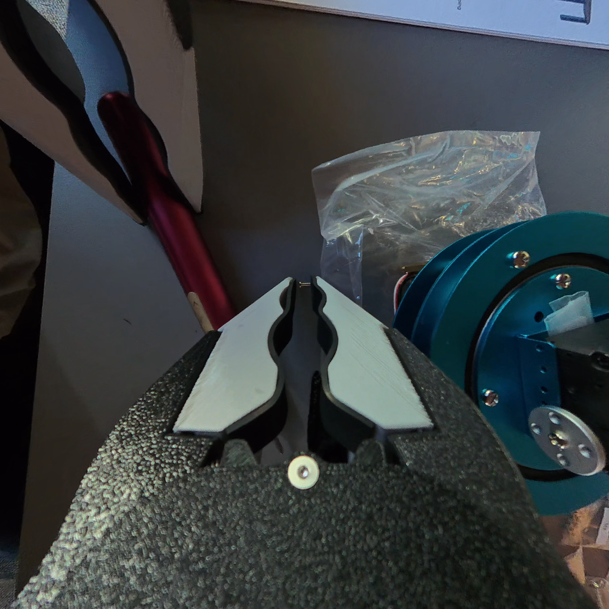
Question: Depth to the spot at (473, 423), please. (in meters)
Answer: 0.064 meters

Question: which is nearer, the spot at (183, 72) or the spot at (91, 309)
Answer: the spot at (183, 72)

Question: What is the distance between the spot at (512, 409) and the spot at (91, 309), measured point to point (meters)?
Answer: 0.201 meters

Question: How far off is the spot at (473, 423) from the spot at (183, 72) (meters)?
Answer: 0.142 meters

Question: How far away does the spot at (525, 368) sit from the point where this was shot (meters)?
Answer: 0.093 meters

